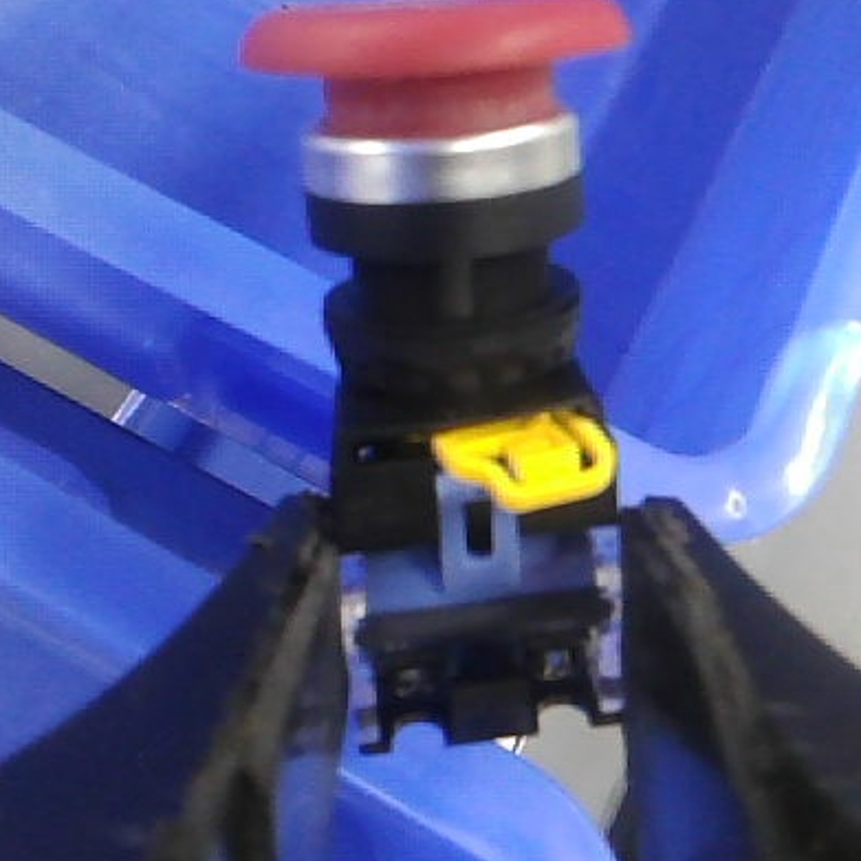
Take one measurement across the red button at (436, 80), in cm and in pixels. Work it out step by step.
Actual size ~ 1.2 cm
Opposite edges: (432, 1), (439, 135)
Size in pixels = sqrt((439 - 432)**2 + (135 - 1)**2) = 134 px
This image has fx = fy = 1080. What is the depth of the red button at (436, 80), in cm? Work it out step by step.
Depth = focal length * actual size / size in pixels = 1080 * 1.2 / 134 = 9.7 cm
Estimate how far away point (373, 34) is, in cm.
10.2
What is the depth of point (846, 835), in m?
0.065
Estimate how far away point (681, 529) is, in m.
0.115
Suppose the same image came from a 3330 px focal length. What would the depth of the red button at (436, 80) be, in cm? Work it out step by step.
Depth = focal length * actual size / size in pixels = 3330 * 1.2 / 134 = 29.8 cm
